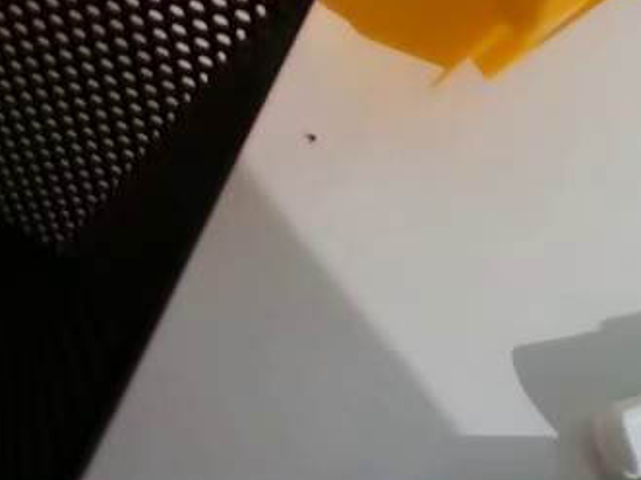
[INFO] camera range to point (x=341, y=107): 25 cm
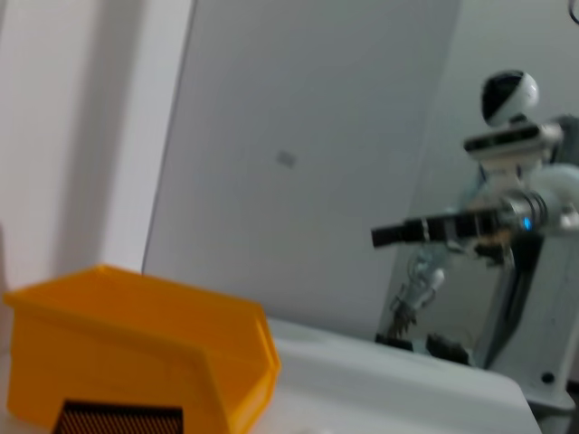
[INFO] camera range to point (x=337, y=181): 84 cm
